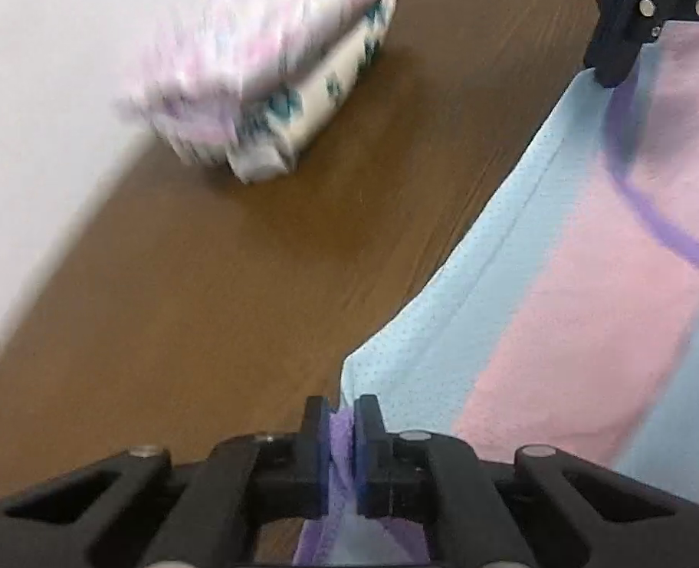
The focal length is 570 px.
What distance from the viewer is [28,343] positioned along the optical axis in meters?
0.420

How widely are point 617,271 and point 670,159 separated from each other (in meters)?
0.068

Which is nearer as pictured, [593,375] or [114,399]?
[593,375]

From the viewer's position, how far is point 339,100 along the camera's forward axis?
36.9 cm

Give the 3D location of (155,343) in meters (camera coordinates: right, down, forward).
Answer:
(-0.118, 0.036, 0.334)

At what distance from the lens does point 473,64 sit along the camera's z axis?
0.346 m

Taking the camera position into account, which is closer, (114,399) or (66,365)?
(114,399)

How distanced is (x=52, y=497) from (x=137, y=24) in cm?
54.2

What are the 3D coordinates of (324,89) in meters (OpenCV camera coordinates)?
(-0.016, -0.127, 0.356)

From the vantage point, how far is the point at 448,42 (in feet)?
1.231

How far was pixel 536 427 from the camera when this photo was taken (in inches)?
7.68

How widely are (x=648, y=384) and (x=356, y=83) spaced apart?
28.3 centimetres

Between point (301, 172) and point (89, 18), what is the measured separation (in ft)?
0.992

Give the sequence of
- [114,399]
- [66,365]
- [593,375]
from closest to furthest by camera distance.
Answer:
[593,375] < [114,399] < [66,365]

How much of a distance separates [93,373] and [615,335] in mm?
314

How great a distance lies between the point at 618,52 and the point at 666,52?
86 mm

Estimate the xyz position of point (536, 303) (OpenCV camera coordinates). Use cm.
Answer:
(7.6, 0.8, 22.3)

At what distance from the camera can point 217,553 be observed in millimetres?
66

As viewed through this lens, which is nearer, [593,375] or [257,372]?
[593,375]

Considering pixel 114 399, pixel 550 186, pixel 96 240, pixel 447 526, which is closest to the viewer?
pixel 447 526

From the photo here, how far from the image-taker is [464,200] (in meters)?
0.282

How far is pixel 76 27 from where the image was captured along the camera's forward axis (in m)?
0.456

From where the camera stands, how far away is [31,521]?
0.218ft
